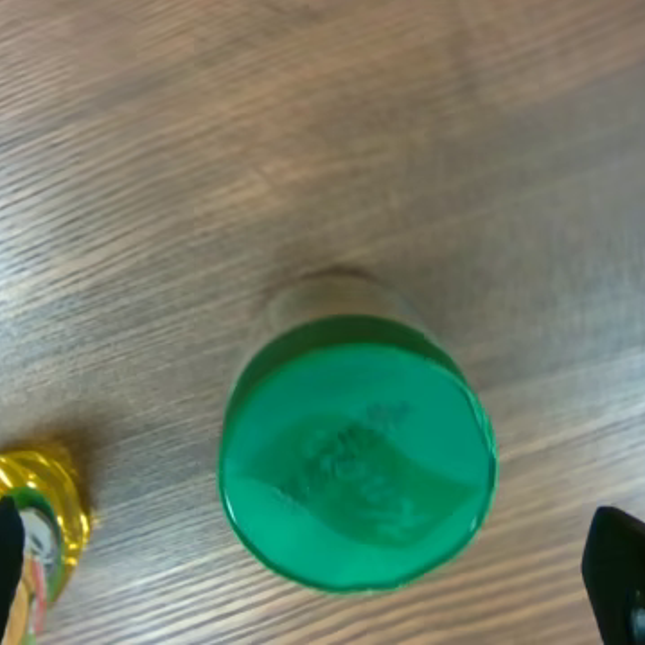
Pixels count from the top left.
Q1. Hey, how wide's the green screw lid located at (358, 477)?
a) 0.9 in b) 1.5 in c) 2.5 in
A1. c

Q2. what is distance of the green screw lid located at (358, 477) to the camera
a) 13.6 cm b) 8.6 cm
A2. a

